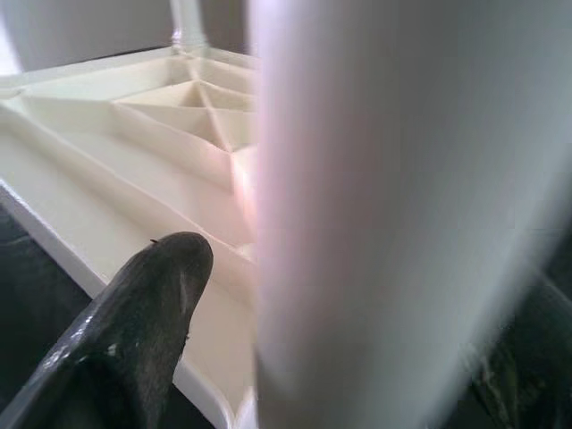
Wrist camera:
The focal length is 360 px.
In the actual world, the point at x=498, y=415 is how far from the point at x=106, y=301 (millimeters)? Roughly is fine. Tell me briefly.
I'd say 74 mm.
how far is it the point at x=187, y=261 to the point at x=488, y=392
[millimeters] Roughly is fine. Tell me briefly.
The distance is about 68 mm.
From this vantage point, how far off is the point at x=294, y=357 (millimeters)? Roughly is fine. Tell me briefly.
Maybe 67 mm.
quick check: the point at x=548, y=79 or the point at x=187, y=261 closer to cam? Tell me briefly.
The point at x=548, y=79 is in front.
